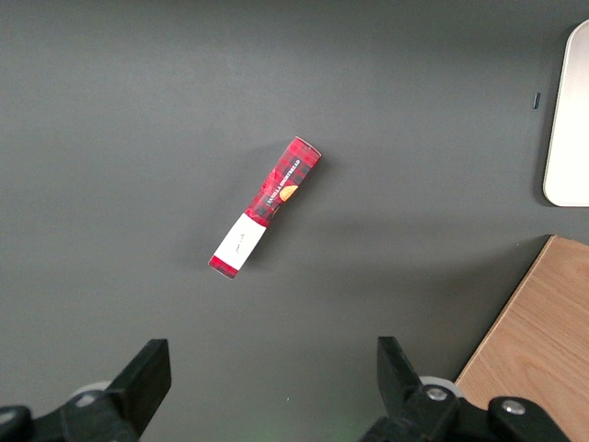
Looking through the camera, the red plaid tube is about 465 millimeters away.
